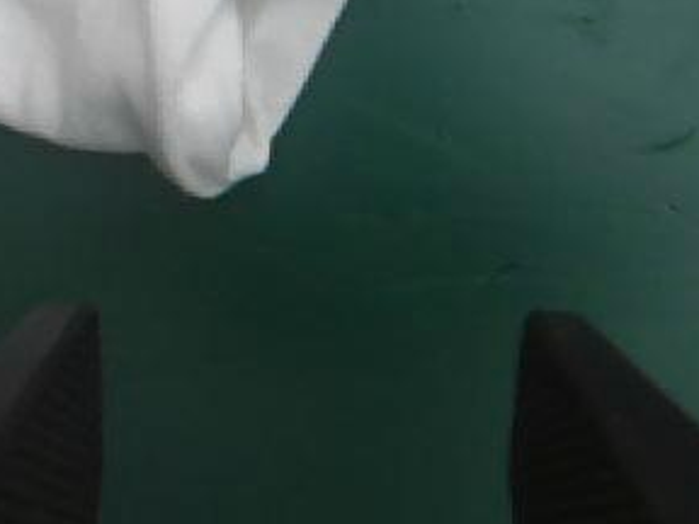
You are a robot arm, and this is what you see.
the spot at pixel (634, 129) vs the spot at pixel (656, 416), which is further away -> the spot at pixel (634, 129)
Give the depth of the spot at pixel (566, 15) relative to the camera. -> 17.9 cm
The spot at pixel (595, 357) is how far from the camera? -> 11.0 cm
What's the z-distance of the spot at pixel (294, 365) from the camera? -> 19.0 cm
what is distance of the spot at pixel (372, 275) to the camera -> 18.7 cm
